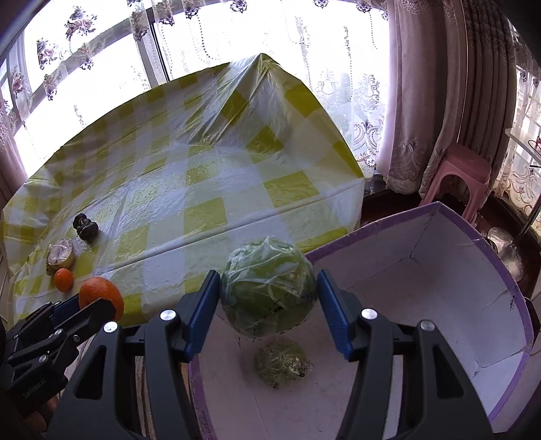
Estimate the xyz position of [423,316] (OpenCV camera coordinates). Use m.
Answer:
(0.212, 0.128, 0.207)

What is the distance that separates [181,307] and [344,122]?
3.313 feet

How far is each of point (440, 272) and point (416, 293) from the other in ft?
0.158

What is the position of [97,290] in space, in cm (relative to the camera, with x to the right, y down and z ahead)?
(-12.2, 4.8, 10.5)

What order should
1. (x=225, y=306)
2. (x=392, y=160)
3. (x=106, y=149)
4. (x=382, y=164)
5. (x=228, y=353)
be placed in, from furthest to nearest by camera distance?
(x=382, y=164) → (x=392, y=160) → (x=106, y=149) → (x=228, y=353) → (x=225, y=306)

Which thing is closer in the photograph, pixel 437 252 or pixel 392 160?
pixel 437 252

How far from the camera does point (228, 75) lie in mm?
424

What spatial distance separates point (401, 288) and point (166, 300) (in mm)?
300

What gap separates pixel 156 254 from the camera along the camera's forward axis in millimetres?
223

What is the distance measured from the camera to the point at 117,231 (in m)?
0.269

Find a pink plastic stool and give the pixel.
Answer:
[467, 162]

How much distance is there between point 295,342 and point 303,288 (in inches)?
6.50

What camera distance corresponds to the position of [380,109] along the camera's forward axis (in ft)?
2.614

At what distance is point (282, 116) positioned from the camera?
291mm

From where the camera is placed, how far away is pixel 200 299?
3.49 inches

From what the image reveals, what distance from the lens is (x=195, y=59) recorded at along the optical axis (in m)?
0.496

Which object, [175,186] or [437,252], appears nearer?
[437,252]

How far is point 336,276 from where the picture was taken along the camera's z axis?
9.08 inches
